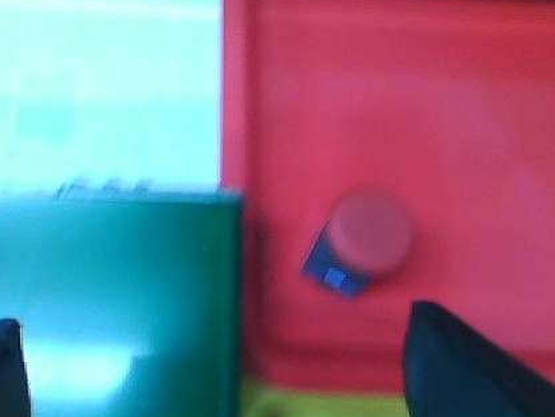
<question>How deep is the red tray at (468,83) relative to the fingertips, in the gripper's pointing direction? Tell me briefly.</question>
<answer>28.6 centimetres from the fingertips.</answer>
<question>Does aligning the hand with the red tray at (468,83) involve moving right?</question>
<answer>Yes</answer>
